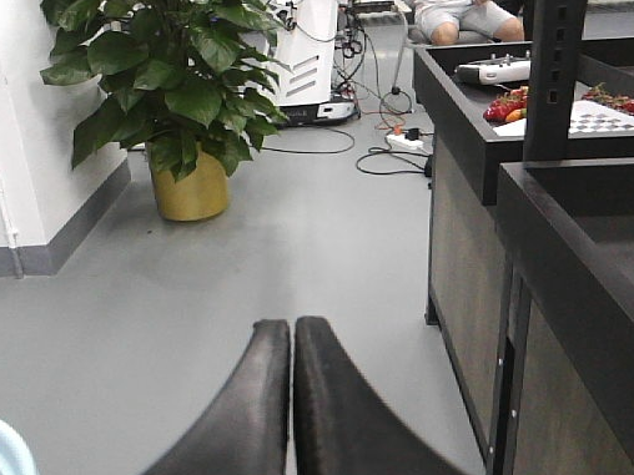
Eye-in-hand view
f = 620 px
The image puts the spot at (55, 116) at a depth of 2094 mm.
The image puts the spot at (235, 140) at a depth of 2178 mm.
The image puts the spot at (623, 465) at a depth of 614 mm.
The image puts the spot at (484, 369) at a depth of 1167 mm.
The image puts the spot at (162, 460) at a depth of 72 mm.
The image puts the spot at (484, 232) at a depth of 1114 mm.
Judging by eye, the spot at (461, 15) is 3571 mm from the camera.
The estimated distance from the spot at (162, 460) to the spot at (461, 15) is 3831 mm.
